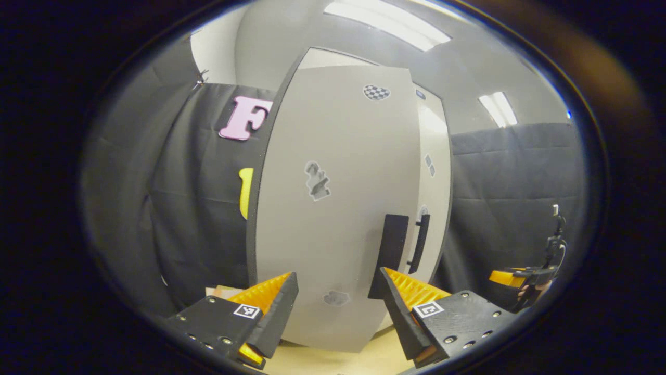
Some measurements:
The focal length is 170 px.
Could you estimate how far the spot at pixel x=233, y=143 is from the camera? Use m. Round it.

0.82

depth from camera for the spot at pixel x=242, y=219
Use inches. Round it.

31

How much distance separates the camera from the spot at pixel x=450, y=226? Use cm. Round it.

108

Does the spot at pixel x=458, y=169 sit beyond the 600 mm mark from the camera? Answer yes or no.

Yes

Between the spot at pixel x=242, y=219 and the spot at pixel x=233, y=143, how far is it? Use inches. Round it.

20

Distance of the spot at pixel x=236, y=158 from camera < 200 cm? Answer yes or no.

Yes

